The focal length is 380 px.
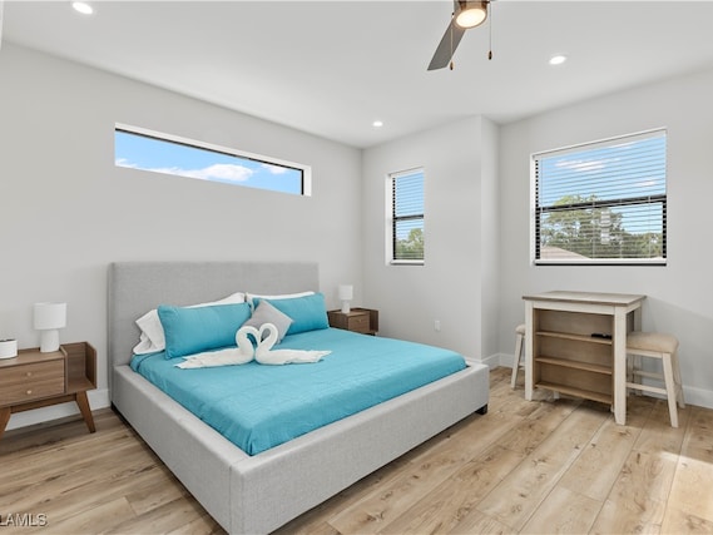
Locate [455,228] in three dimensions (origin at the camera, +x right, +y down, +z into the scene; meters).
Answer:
(1.10, -0.43, 4.23)

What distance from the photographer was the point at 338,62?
2.92 meters

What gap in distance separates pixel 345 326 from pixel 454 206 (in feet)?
5.94

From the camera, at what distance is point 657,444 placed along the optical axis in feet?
8.09

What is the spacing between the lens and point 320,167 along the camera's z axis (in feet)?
15.4

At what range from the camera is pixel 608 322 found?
10.1ft

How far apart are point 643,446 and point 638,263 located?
165cm

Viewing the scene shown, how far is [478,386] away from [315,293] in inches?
74.3

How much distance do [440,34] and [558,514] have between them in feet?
9.42

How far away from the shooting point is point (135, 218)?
3.24 meters

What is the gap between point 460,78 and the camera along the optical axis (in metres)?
3.18

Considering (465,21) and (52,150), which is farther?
(52,150)

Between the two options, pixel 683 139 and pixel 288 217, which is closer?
pixel 683 139

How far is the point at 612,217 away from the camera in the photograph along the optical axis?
3.56 meters

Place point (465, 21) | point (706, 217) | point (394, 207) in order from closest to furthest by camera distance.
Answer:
point (465, 21)
point (706, 217)
point (394, 207)

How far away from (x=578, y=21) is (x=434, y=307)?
9.53ft

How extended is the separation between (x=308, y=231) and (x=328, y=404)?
9.31 feet

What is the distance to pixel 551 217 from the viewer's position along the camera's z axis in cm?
398

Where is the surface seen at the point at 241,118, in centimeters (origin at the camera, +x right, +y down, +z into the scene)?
(-117, -152, 392)

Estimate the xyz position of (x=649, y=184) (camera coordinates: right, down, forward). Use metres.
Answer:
(2.59, -0.73, 3.36)

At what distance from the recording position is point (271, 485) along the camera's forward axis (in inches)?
63.5

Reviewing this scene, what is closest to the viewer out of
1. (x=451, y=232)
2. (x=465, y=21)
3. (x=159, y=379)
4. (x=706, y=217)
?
(x=465, y=21)

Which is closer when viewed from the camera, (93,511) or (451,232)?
(93,511)
